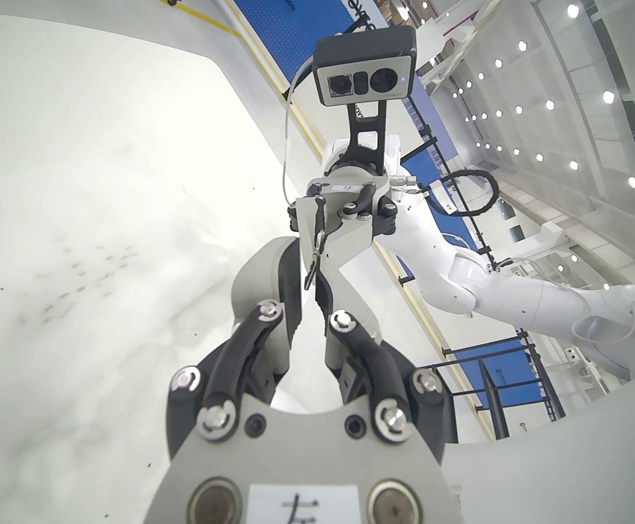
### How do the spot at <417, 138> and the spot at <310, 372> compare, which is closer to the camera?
spot at <310, 372>

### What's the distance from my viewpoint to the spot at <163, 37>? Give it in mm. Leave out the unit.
1494

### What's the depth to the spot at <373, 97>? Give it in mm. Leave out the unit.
165

